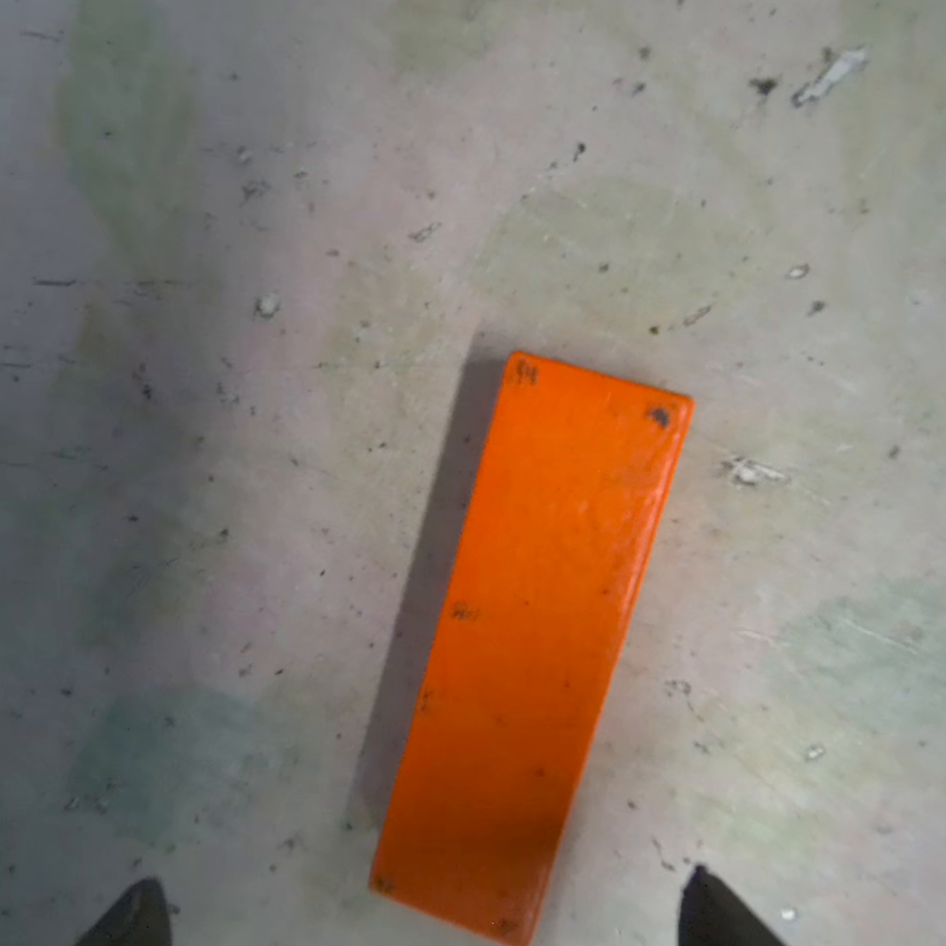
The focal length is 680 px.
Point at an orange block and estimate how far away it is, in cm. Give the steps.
Pixel: (583, 443)
Edges: (454, 922), (603, 375)
Apparent size = √((603 - 454)² + (922 - 375)²) = 567 px
Actual size ≈ 8.5 cm
Depth = focal length · actual size / apparent size = 680 · 8.5 / 567 = 10.2 cm
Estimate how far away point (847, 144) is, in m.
0.104
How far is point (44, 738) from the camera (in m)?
0.135
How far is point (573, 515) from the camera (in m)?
0.102
